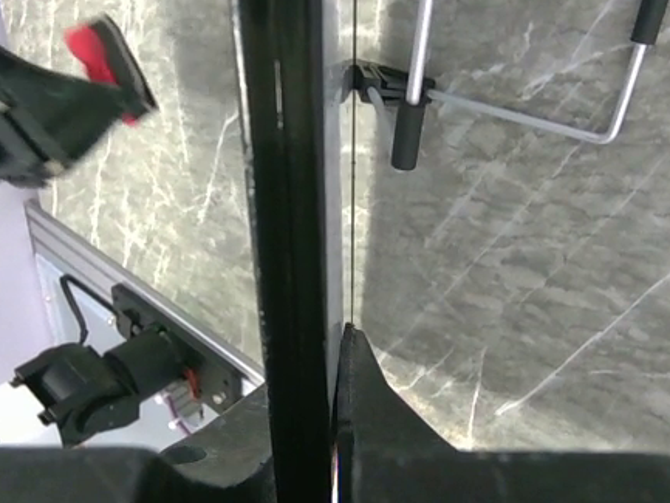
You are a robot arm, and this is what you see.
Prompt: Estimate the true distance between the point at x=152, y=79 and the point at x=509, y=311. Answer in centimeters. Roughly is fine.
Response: 34 centimeters

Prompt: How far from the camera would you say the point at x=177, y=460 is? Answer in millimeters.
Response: 71 millimeters

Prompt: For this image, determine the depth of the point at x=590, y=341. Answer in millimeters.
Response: 325 millimeters

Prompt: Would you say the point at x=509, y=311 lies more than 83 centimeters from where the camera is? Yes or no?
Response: no

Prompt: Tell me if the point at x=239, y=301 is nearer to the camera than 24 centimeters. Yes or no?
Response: no

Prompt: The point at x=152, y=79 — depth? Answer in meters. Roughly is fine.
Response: 0.50 meters

